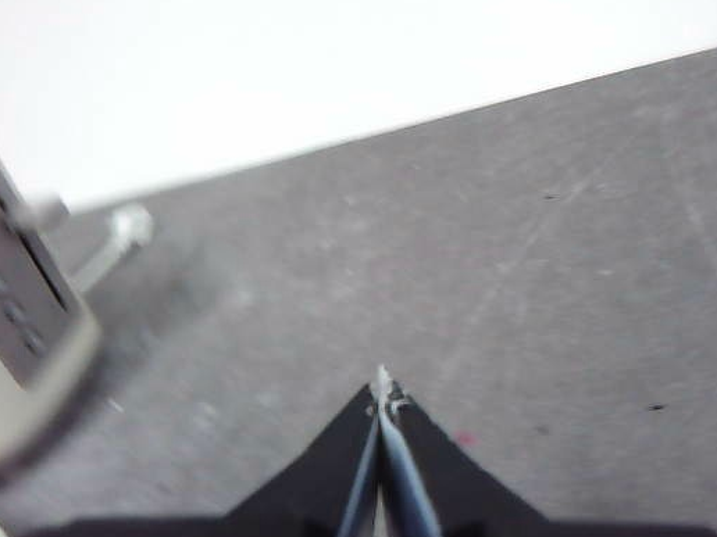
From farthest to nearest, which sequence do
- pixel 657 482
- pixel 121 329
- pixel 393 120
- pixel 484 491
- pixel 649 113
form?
pixel 393 120 > pixel 649 113 > pixel 121 329 > pixel 657 482 > pixel 484 491

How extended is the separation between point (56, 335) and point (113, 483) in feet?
0.37

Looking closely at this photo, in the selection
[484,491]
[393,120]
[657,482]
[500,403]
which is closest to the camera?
[484,491]

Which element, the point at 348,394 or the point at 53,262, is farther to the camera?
the point at 53,262

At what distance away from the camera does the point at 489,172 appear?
22.53 inches

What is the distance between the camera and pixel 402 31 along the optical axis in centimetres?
71.8

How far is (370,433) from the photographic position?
104 mm

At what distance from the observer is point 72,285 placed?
1.441 feet

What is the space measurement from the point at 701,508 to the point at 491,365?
0.416 feet

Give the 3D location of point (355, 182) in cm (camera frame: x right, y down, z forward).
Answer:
(-0.3, -8.9, 64.9)

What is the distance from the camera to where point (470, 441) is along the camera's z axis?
29.9 centimetres

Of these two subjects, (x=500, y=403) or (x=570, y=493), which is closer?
(x=570, y=493)

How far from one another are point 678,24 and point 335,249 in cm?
48.0

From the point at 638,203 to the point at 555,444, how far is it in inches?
9.31

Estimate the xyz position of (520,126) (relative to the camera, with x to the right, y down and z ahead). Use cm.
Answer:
(16.9, -14.8, 65.2)

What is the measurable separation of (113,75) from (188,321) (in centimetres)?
42.6

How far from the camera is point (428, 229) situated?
50.9 cm

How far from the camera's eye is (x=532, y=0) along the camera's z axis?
2.265ft

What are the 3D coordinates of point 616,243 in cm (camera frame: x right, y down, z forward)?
(17.1, -1.7, 41.0)

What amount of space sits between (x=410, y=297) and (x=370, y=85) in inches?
15.88

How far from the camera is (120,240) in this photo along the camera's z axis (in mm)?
655

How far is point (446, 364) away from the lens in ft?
1.16
